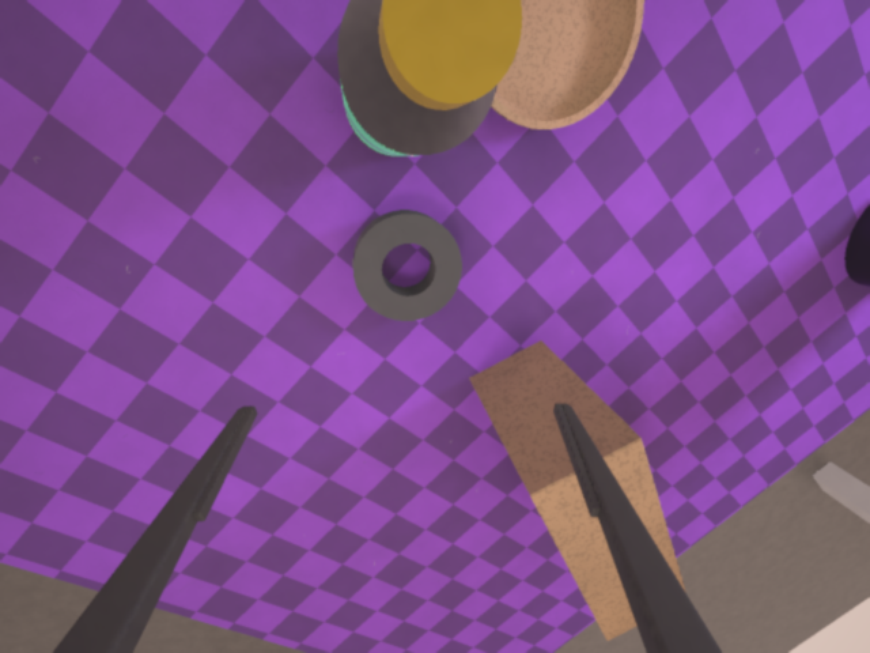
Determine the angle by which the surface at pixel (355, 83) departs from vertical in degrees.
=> 24
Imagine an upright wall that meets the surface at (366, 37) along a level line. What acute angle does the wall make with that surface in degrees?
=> 24
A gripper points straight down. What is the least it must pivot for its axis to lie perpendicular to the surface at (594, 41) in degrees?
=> 0
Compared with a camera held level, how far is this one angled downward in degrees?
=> 64
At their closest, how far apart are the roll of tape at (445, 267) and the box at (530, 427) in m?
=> 0.07
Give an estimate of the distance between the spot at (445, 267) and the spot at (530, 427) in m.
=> 0.11
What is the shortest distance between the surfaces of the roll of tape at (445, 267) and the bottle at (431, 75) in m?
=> 0.03
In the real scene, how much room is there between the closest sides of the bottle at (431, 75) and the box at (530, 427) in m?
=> 0.15
